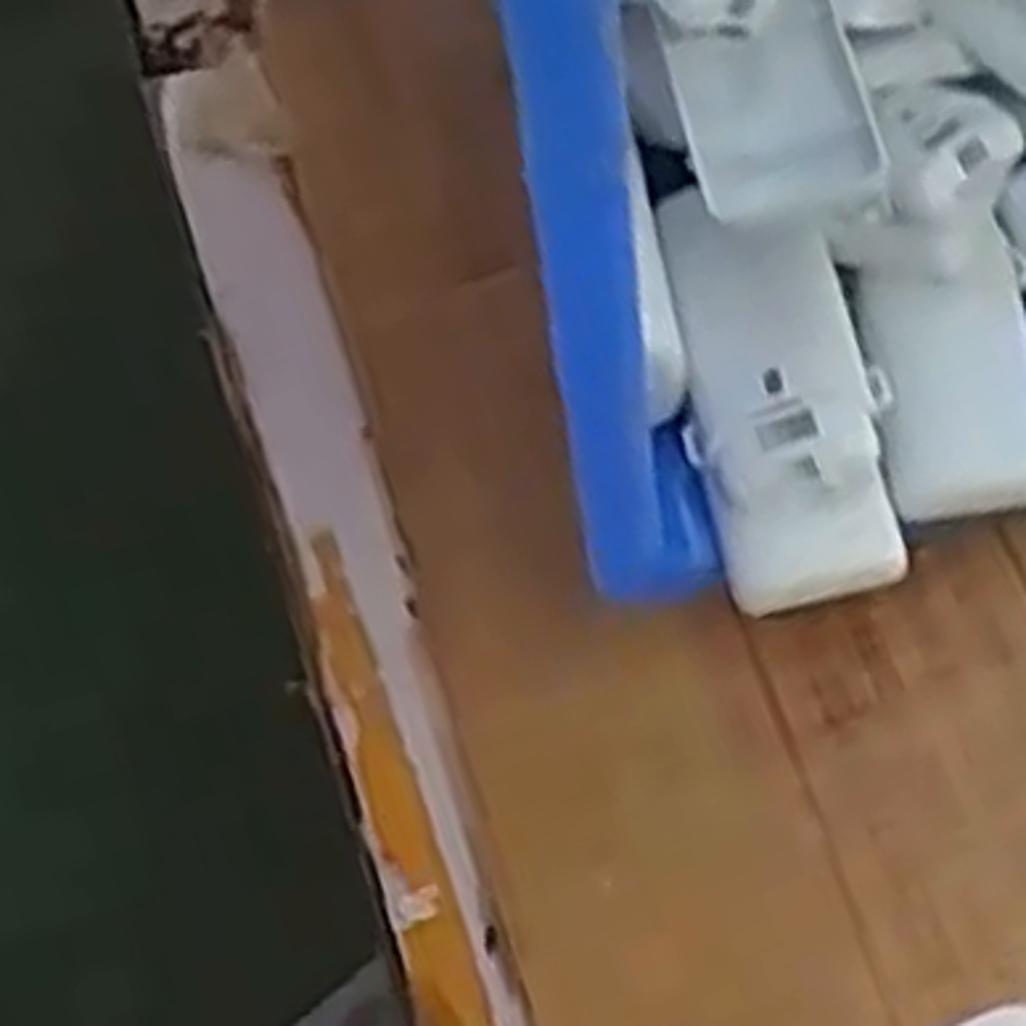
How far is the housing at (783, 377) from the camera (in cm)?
47.8
